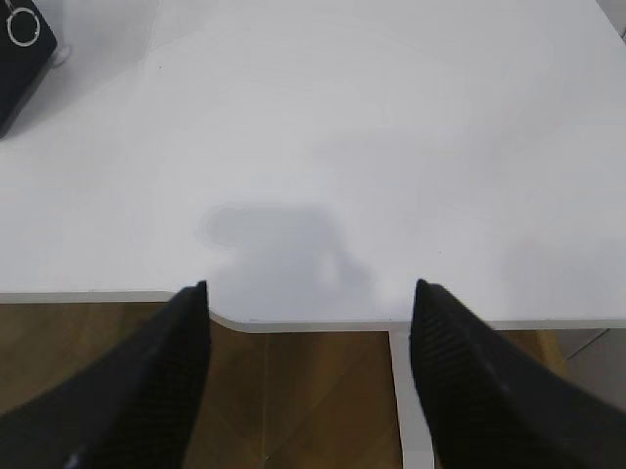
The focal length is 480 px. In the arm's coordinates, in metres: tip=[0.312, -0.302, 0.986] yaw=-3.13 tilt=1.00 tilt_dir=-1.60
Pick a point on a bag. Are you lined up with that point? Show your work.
Bag: at (26, 38)
Where the gripper would land if it went straight down: (285, 440)
Gap right in the image ≈ -0.225 m
Gap up in the image ≈ 0.311 m
Image right, in the arm's axes = (cos(yaw), sin(yaw)) = (cos(-3.13), sin(-3.13)) = (-1.000, -0.012)
Image up, in the arm's axes = (-sin(yaw), cos(yaw)) = (0.012, -1.000)
Move = gap right * image right + gap up * image up = -0.225 * (-1.000, -0.012) + 0.311 * (0.012, -1.000) = (0.229, -0.308) m
New position = tip + move = (0.312, -0.302) + (0.229, -0.308) = (0.541, -0.610) m
Length of the move = sqrt(0.229^2 + (-0.308)^2) = 0.384 m
Lined up (within 0.02 m)? 0.384 >= 0.02, so no
